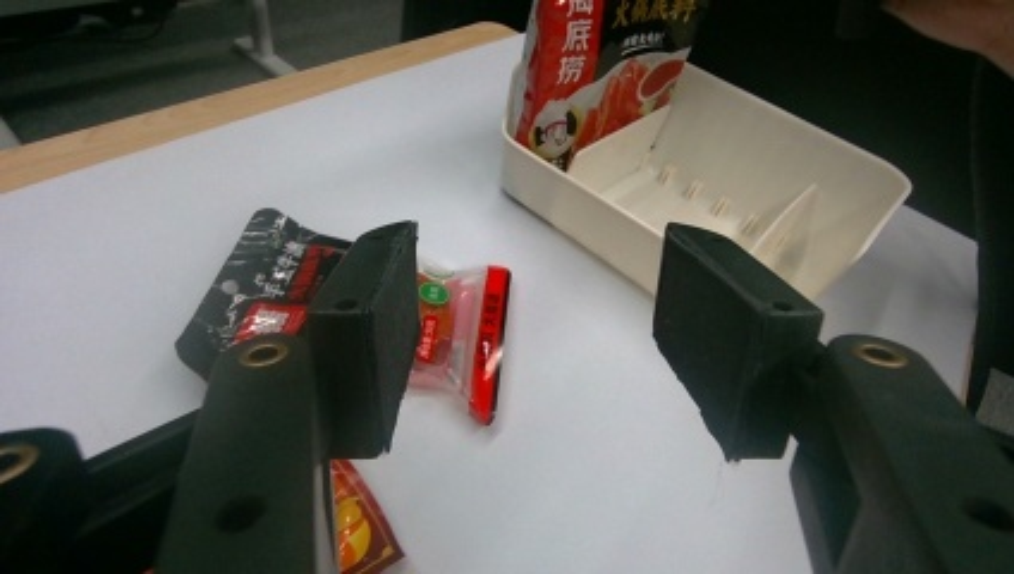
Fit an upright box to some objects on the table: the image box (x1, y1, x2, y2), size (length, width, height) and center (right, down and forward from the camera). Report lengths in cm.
red clear snack packet: [409, 263, 512, 426]; [9.8, 5.1, 2.3]; [-2.6, 2.4, 27.8] cm

